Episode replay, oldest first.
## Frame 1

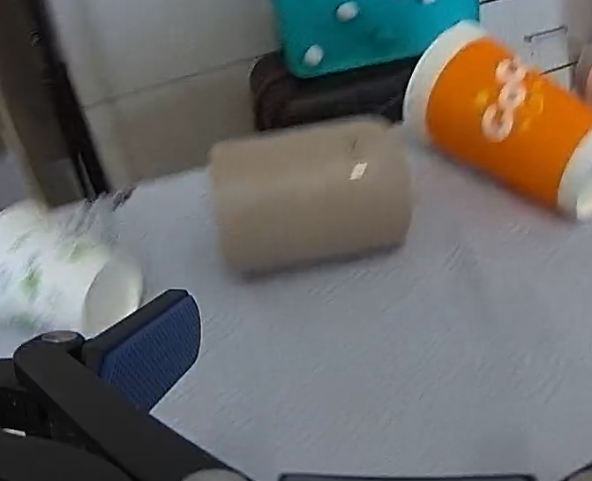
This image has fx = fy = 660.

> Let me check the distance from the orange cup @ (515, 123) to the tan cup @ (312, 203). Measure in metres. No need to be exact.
0.13 metres
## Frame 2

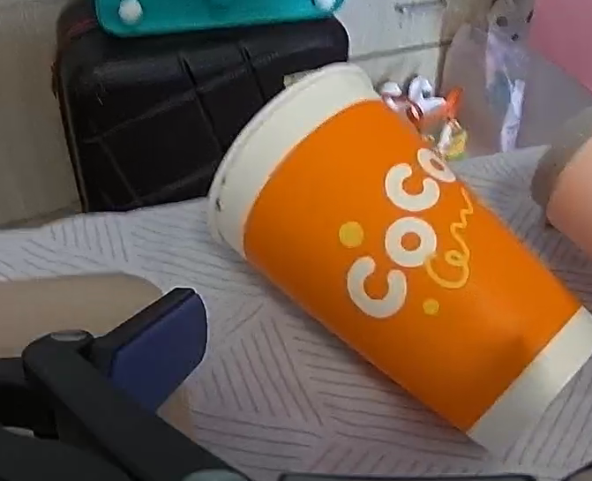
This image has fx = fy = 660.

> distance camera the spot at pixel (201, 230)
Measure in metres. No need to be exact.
0.29 metres
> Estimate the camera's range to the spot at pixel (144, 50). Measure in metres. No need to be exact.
0.69 metres
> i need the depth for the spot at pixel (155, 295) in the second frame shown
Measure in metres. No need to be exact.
0.19 metres
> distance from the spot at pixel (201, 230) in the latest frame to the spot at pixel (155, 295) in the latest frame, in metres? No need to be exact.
0.11 metres
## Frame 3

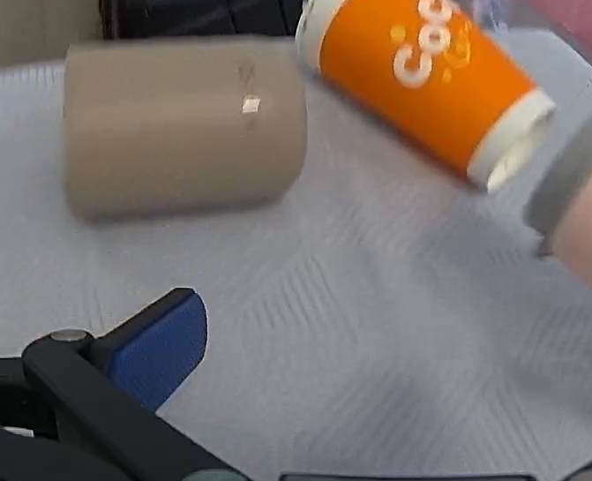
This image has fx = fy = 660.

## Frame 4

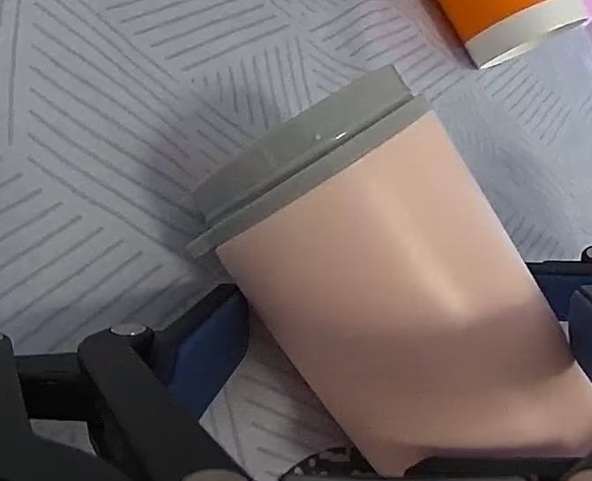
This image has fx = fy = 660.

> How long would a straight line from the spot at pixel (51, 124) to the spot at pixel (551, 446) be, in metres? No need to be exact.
0.14 metres
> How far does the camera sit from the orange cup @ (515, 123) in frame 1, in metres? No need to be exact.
0.37 metres
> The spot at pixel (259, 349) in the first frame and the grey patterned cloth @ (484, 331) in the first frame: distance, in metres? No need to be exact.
0.12 metres
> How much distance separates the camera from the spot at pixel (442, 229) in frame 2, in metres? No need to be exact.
0.21 metres
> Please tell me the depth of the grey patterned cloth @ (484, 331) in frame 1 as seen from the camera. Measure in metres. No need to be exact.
0.33 metres
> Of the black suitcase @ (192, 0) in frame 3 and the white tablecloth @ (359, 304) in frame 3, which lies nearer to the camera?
the white tablecloth
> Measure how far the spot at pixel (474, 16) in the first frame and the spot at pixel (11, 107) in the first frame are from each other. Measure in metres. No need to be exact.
0.85 metres
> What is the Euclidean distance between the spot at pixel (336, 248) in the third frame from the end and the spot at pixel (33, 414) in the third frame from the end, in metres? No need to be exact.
0.13 metres
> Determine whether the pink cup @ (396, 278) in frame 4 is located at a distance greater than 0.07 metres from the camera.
yes
